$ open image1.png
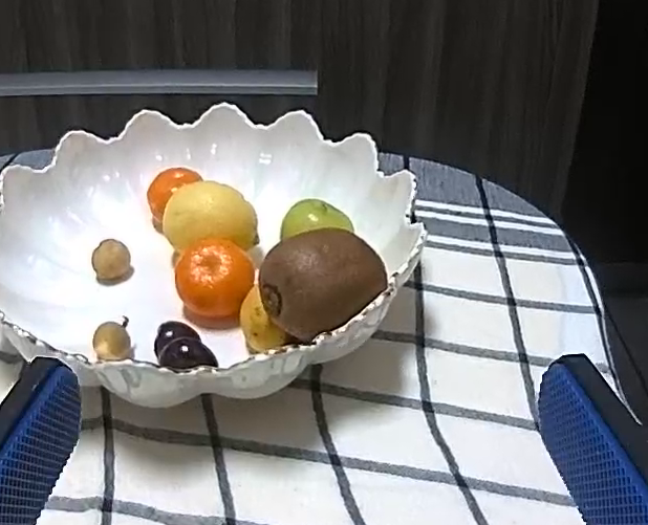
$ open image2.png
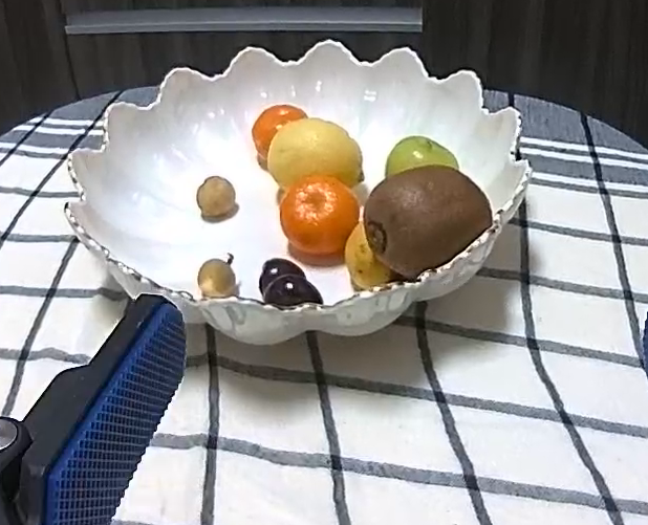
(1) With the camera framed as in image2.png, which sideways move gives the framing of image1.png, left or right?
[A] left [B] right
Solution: B
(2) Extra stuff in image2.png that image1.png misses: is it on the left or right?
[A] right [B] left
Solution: B
